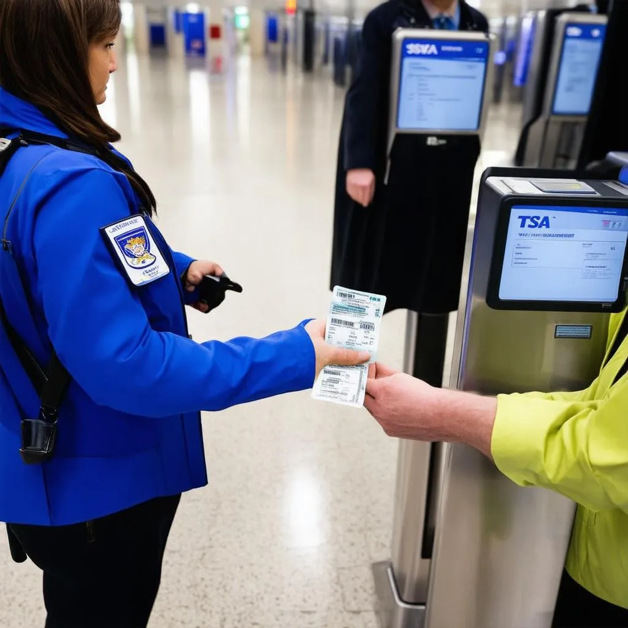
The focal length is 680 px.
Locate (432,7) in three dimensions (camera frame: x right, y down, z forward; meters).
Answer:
(0.39, -1.00, 2.22)

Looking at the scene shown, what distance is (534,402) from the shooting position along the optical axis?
1009mm

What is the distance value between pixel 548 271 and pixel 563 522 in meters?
0.49

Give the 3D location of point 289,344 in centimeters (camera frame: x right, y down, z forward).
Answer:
(-4, 5, 103)

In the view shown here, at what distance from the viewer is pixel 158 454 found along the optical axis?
1.16m

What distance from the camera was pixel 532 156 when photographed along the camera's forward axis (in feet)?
16.0

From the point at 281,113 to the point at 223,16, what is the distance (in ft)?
43.6

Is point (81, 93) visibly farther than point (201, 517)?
No

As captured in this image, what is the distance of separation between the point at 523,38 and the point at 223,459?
11.2 meters

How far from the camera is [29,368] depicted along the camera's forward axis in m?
1.02

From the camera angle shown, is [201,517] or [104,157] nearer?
[104,157]

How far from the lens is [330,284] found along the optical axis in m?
2.62

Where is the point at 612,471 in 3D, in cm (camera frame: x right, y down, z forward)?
(40, 21, 92)

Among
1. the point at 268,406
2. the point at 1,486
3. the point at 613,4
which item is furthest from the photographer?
the point at 268,406

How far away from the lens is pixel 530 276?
103cm

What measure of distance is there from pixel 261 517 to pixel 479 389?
1.32 m

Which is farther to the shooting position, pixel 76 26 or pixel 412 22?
pixel 412 22

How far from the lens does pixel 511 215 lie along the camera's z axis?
98 cm

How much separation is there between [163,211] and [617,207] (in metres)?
4.67

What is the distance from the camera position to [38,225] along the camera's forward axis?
89cm

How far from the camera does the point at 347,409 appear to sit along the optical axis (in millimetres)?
2908

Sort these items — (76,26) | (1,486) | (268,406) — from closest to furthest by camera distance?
(76,26) < (1,486) < (268,406)

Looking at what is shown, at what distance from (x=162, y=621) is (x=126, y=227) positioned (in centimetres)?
137
